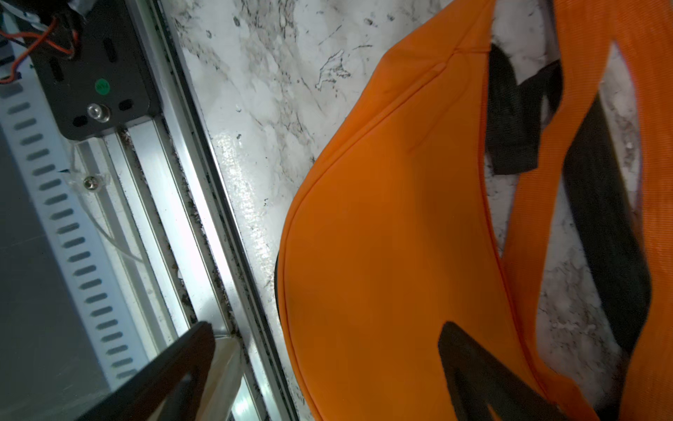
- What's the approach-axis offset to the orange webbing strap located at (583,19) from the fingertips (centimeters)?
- 12.4 centimeters.
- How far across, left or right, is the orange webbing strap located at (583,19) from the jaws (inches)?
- Right: 6.4 inches.
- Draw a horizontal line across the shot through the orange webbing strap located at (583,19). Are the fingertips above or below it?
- Below.
